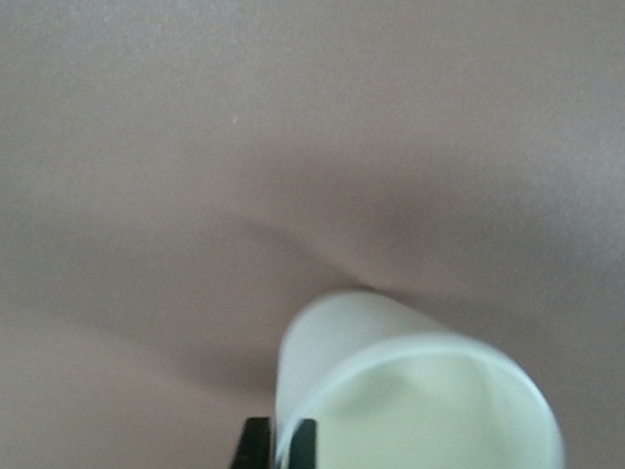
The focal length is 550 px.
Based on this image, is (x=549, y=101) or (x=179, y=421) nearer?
(x=549, y=101)

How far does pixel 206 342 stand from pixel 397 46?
14.0 centimetres

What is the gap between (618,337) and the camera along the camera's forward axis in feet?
0.76

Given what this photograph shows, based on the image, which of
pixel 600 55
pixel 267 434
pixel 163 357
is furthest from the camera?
pixel 163 357

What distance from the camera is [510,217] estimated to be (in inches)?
8.58

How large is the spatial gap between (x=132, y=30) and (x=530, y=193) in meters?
0.16

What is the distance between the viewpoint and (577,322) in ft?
0.75

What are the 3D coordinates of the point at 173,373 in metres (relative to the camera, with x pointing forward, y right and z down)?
(0.234, -0.060, 0.060)

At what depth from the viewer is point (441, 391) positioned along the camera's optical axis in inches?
8.28

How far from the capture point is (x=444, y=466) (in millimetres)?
186

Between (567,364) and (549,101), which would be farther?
(567,364)

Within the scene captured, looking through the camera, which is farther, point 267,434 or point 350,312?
point 350,312

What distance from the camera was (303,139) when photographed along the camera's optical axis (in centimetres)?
21.1

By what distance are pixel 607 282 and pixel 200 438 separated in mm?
187

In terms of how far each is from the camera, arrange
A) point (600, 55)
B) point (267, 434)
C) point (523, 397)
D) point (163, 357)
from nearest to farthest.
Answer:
point (267, 434), point (523, 397), point (600, 55), point (163, 357)

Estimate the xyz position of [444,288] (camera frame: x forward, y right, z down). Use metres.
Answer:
(0.225, 0.054, 0.022)

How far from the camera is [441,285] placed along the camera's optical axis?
224mm

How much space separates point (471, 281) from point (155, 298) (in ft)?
0.43

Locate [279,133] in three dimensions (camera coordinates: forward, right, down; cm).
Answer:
(21.0, -1.2, -3.8)

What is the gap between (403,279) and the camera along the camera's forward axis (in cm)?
22.4

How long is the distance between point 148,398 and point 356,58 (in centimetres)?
16.5

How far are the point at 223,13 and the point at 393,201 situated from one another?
9.3 cm

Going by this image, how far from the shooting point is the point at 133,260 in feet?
0.73
